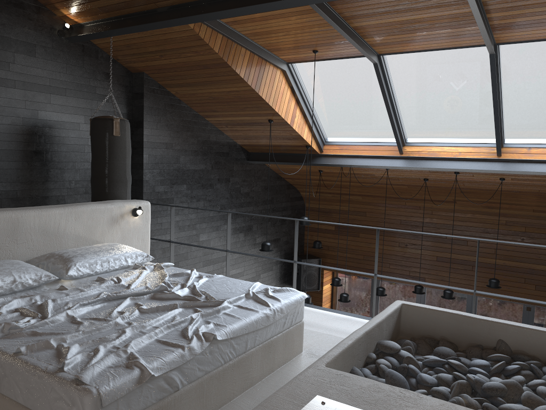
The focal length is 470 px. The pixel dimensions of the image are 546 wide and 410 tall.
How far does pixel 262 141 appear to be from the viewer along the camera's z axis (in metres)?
7.67

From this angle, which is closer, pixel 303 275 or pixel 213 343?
pixel 213 343

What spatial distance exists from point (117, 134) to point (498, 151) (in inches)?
188

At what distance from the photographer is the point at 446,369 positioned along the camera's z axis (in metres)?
2.68

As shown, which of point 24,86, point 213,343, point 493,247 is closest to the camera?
point 213,343

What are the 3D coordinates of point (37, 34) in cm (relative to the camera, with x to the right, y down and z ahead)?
(-254, -182, 510)

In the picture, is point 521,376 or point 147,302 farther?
point 147,302

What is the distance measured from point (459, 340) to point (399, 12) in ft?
10.2

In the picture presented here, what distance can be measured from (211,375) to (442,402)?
3.75 ft

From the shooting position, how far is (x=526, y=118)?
586 cm

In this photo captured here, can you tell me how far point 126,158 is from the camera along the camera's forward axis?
17.1ft

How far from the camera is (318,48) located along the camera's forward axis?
19.0ft

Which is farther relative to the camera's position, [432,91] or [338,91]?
[338,91]

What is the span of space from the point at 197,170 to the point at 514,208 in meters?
5.25

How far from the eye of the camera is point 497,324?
2.99 metres

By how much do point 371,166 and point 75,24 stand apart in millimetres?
4378

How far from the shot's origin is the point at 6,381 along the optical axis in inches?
84.2

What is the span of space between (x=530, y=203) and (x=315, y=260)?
4.08 meters

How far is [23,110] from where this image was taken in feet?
16.5

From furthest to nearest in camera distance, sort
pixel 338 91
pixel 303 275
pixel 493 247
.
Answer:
pixel 303 275 → pixel 493 247 → pixel 338 91

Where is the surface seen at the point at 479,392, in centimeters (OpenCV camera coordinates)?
(104, 95, 238)

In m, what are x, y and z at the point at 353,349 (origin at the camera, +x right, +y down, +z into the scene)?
(0.44, 0.79, 2.58)

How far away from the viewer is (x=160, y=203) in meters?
6.61
